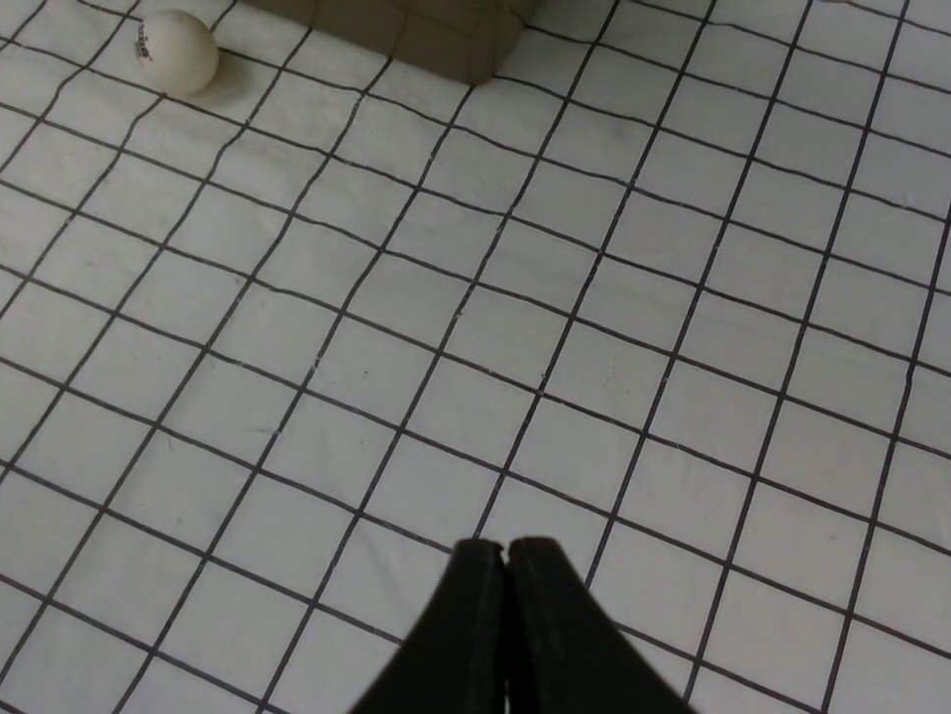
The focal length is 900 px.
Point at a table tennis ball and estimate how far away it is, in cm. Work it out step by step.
Location: (176, 51)
Endpoints: (139, 65), (213, 39)
Apparent size = sqrt((213 - 139)^2 + (65 - 39)^2) = 78 px
Real size ≈ 3.8 cm
Depth = focal length * real size / apparent size = 900 * 3.8 / 78 = 43.8 cm
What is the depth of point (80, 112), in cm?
46.2
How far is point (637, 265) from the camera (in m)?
0.420
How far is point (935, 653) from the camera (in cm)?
34.3
